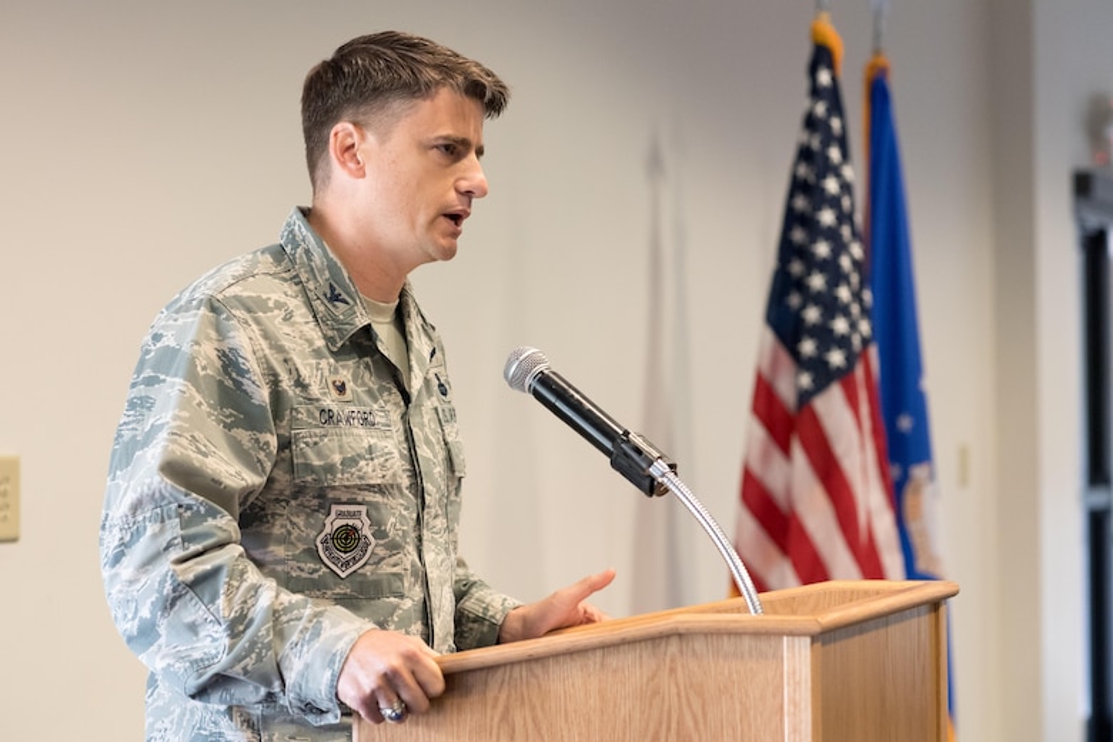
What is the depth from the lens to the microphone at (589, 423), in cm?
512.5
